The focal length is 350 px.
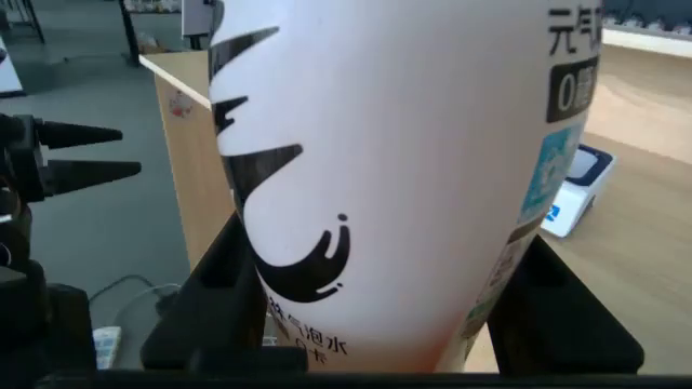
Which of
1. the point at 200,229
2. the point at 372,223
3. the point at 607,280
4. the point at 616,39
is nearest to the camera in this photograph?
the point at 372,223

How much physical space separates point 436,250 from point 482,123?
0.075ft

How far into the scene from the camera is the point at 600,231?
0.39 metres

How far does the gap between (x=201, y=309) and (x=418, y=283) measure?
0.04 m

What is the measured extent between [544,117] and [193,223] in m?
1.20

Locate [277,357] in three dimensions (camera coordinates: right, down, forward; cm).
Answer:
(-1.2, 2.8, 6.2)

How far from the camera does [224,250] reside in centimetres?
9.0

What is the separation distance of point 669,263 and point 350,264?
1.433ft

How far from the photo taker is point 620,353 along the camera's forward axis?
64mm

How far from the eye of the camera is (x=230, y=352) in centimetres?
6.3

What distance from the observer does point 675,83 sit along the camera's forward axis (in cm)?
54.3

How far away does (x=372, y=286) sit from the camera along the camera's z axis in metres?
0.07

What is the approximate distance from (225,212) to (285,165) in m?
1.19

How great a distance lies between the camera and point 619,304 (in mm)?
303

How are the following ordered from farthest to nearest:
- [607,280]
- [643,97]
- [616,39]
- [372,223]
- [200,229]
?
[200,229], [643,97], [616,39], [607,280], [372,223]

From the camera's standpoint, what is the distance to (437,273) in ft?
0.21

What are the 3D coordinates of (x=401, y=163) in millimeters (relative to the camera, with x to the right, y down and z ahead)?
(9, -5, 55)

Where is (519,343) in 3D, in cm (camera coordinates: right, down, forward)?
(3.8, 3.3, 7.8)

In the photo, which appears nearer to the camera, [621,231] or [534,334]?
[534,334]

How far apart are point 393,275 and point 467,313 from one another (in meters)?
0.02

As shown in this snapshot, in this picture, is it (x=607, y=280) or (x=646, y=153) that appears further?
(x=646, y=153)

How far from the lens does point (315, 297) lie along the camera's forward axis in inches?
2.80

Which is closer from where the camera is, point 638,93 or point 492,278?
point 492,278
